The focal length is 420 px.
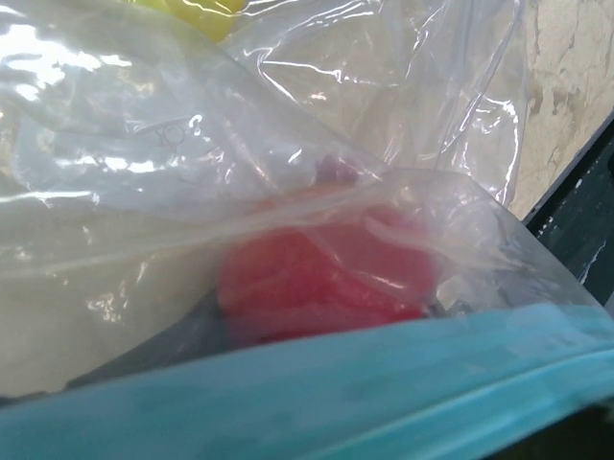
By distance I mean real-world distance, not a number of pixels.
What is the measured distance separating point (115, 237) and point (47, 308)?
0.028 metres

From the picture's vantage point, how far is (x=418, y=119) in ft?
0.649

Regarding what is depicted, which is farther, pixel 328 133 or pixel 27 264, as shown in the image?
pixel 328 133

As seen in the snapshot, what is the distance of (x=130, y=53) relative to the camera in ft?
0.440

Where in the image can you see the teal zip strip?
(370, 393)

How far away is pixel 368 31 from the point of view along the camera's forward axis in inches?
6.98

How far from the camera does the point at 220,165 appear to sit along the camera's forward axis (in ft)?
0.496

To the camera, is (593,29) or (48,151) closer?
(48,151)

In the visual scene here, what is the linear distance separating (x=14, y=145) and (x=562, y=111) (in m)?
0.299

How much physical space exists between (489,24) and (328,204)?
0.150m

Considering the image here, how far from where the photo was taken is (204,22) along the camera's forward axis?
146 millimetres

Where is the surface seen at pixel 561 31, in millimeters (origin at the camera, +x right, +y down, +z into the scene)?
(167, -131, 254)

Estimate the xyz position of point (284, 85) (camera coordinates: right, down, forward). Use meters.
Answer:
(-0.008, -0.056, 0.164)

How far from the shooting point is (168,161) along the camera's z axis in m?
0.143

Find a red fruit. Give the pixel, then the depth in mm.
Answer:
[322, 278], 120 mm

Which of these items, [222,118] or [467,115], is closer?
[222,118]

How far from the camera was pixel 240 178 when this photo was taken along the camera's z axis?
6.11 inches

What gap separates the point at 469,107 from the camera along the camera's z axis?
0.711 ft

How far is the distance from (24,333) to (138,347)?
0.032 meters
